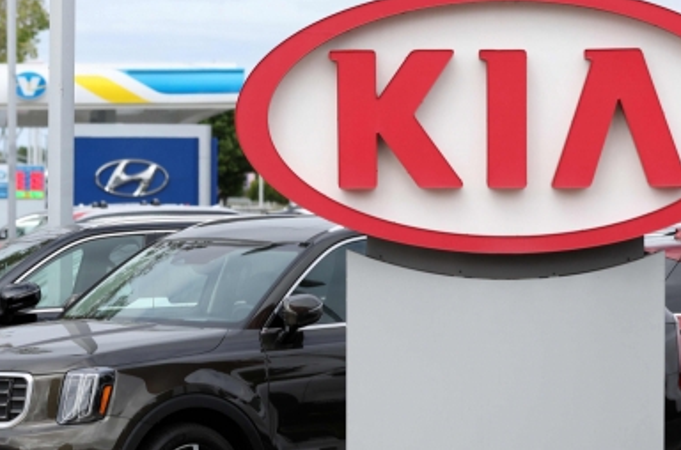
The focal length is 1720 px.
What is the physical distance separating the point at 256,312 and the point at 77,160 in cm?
2445

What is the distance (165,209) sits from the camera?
1566 cm

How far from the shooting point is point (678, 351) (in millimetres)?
10251

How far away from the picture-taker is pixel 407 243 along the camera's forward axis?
335 inches

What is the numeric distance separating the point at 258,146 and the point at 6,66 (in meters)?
32.8

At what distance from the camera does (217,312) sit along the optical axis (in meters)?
9.58

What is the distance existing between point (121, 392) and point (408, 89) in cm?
209

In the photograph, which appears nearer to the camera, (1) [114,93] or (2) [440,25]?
(2) [440,25]

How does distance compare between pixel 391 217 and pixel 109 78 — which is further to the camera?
pixel 109 78

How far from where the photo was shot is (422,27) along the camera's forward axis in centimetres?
850

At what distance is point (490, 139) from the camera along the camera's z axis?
27.8 ft

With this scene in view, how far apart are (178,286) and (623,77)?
298 centimetres

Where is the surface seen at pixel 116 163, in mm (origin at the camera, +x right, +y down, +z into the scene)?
(-4376, -1196, 33429)

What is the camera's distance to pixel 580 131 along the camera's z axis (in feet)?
27.7

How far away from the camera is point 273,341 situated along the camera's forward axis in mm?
9331

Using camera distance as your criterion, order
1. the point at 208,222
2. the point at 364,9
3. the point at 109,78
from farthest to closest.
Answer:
the point at 109,78
the point at 208,222
the point at 364,9

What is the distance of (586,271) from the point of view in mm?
8608

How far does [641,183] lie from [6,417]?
3389mm

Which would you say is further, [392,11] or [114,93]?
[114,93]

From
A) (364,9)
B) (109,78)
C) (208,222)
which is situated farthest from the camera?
(109,78)

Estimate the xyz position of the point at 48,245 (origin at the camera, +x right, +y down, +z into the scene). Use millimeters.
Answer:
(-2040, 142, 11952)

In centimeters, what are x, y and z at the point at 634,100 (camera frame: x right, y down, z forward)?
(142, -61, 842)

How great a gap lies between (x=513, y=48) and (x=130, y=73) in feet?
93.4
